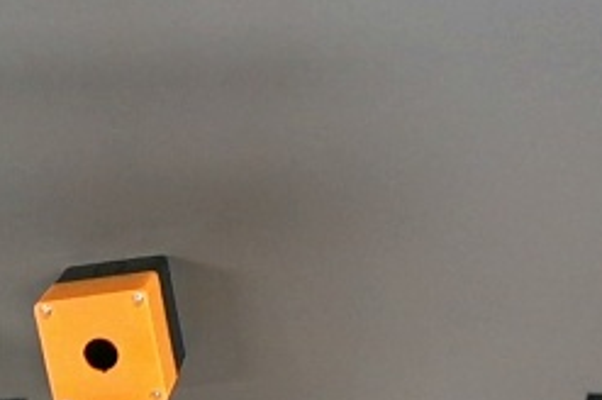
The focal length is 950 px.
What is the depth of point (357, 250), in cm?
63.5
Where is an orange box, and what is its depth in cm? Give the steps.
Location: (108, 323)
Endpoints: (42, 348), (180, 327)
Size in pixels = √((180 − 42)² + (348 − 327)²) = 140 px
Physical size ≈ 8.6 cm
Depth = focal length × physical size / size in pixels = 950 × 8.6 / 140 = 58.4 cm
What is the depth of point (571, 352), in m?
0.645
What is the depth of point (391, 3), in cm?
61.0
